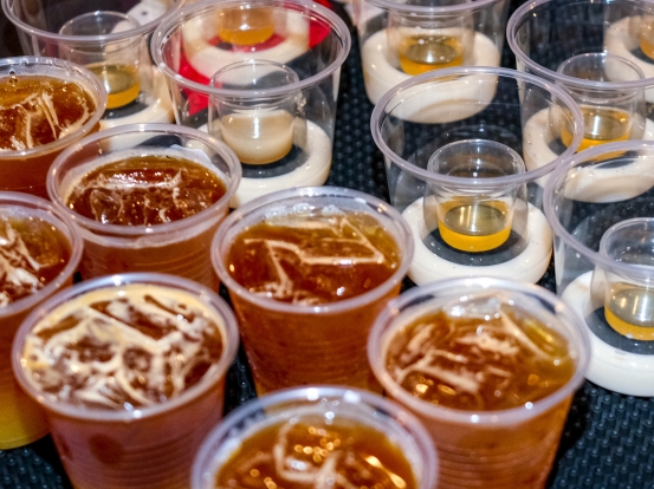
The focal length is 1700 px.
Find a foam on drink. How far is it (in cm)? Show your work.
Pixel: (123, 347)
Edge pixels: (21, 362), (220, 333)
Apparent span = √((220 - 21)² + (362 - 333)²) = 201 px
True span ≈ 6.6 cm
Depth = focal length · true span / apparent span = 1700 · 6.6 / 201 = 55.8 cm
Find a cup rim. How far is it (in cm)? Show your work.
Pixel: (309, 398)
Edge pixels: (190, 486), (436, 464)
Apparent span = √((436 - 190)² + (486 - 464)²) = 247 px
True span ≈ 7.6 cm
Depth = focal length · true span / apparent span = 1700 · 7.6 / 247 = 52.3 cm
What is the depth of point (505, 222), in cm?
67.7
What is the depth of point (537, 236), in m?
0.683
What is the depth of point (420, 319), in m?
0.580
